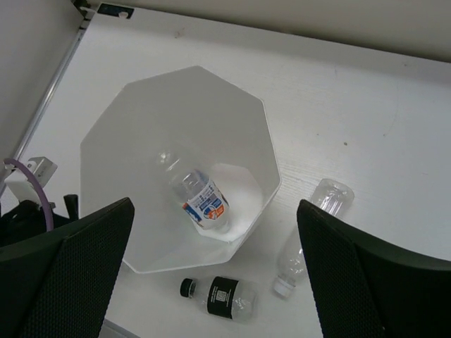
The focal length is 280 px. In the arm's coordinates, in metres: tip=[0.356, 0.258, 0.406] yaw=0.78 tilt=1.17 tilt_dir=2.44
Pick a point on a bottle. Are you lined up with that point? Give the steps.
Bottle: at (224, 297)
Going straight down, the gripper lands at: (264, 237)
Error right in the image ≈ -0.065 m
Error up in the image ≈ -0.099 m
Image right, in the arm's axes = (cos(yaw), sin(yaw)) = (cos(0.78), sin(0.78)) = (0.711, 0.703)
Image up, in the arm's axes = (-sin(yaw), cos(yaw)) = (-0.703, 0.711)
Move = error right × image right + error up × image up = -0.065 × (0.711, 0.703) + (-0.099) × (-0.703, 0.711) = (0.023, -0.116) m
Target = tip + move = (0.356, 0.258) + (0.023, -0.116) = (0.379, 0.142) m
Length of the move = √(0.023² + (-0.116)²) = 0.118 m
Lined up (within 0.02 m)? 0.118 ≥ 0.02, so no
